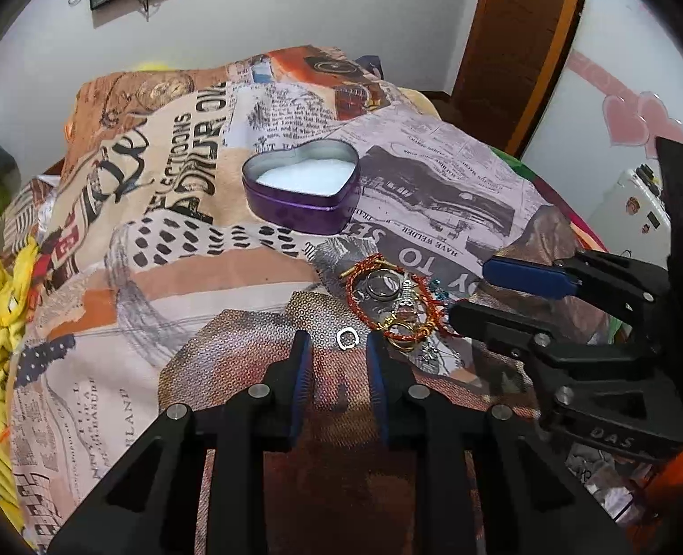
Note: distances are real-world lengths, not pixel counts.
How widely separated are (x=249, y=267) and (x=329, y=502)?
0.126 m

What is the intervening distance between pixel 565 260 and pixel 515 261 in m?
0.035

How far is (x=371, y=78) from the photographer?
1.733 feet

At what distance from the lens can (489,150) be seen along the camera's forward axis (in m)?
0.317

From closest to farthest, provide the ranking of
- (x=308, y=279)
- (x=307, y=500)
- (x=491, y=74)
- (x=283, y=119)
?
(x=307, y=500) < (x=308, y=279) < (x=283, y=119) < (x=491, y=74)

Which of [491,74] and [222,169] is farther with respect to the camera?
[491,74]

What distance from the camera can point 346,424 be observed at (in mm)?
105

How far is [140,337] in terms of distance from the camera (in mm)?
108

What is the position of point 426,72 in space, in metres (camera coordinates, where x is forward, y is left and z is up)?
(1.538, -0.636, 1.510)

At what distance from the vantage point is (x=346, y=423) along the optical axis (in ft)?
0.346

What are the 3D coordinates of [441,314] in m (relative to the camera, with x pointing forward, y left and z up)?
(0.153, -0.059, -0.022)

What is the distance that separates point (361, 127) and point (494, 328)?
11.50 inches

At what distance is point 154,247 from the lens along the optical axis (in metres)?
0.146

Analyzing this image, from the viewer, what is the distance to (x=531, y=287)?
12.8 cm

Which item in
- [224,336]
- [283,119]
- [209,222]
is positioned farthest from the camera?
[283,119]

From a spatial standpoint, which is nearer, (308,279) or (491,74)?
(308,279)

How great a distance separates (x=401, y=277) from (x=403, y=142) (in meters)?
0.196

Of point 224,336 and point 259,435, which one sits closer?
point 259,435

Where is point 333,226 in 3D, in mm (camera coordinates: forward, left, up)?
(198, 6, 37)

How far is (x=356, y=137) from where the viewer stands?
291mm

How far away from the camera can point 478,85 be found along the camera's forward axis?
1439 millimetres

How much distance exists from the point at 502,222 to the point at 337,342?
17.6 centimetres

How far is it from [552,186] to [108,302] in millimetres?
1371
